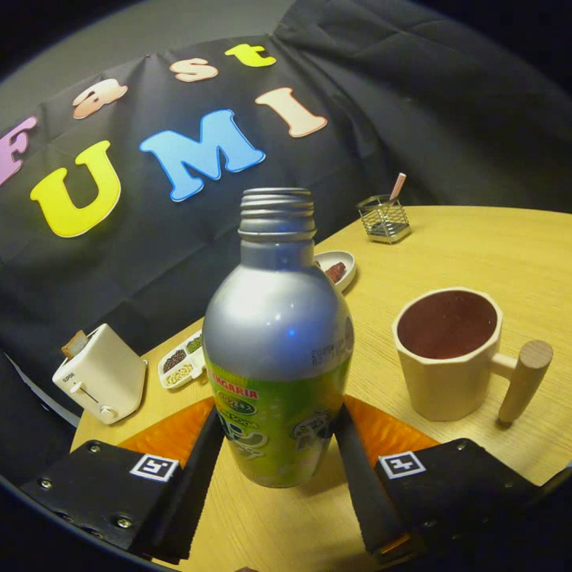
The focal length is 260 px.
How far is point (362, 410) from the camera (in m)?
0.119
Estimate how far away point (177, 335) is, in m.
0.641
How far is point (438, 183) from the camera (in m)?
0.697
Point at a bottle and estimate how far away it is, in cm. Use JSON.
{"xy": [277, 342], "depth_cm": 8.4}
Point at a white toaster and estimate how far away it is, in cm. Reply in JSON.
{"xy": [101, 383], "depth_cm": 34.1}
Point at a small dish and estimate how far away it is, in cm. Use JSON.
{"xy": [337, 268], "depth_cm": 51.1}
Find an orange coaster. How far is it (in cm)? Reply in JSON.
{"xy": [176, 435], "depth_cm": 9.5}
